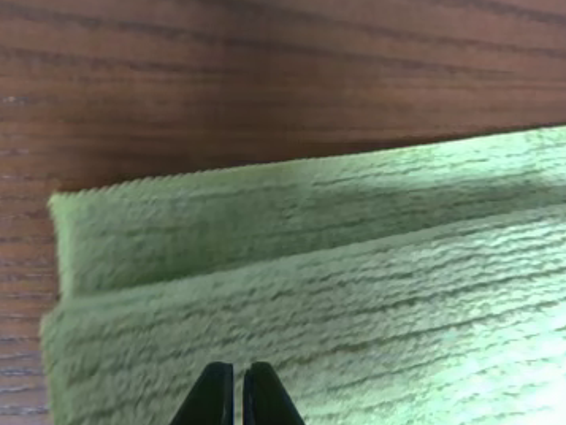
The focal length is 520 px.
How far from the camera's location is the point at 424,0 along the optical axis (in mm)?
198

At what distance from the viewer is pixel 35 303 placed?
146mm

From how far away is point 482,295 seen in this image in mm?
190

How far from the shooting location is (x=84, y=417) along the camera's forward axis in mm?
145

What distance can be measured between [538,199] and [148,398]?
15.5cm

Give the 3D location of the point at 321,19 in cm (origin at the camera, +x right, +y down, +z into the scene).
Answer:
(1.3, -6.9, 18.5)

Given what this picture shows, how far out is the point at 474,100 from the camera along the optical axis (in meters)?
0.20

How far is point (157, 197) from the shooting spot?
16.0 cm

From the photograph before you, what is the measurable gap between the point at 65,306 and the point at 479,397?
14.1cm

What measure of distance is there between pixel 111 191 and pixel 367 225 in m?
0.09

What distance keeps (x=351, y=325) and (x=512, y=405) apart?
0.217ft

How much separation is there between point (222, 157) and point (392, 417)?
10.3 centimetres

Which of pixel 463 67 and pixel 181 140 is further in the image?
pixel 463 67

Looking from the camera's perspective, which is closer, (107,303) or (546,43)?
(107,303)

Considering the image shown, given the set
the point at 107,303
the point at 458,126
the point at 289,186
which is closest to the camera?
the point at 107,303

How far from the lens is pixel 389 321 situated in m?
0.18

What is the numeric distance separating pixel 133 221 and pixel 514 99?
0.15 metres

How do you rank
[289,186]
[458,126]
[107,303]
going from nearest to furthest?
[107,303] → [289,186] → [458,126]

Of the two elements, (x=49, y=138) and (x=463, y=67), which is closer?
(x=49, y=138)

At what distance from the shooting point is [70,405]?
144 millimetres

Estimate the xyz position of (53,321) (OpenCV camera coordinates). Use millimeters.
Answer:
(-67, 32, 145)

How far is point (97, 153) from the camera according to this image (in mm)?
157

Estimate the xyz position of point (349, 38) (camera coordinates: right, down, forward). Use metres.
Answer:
(0.023, -0.062, 0.187)
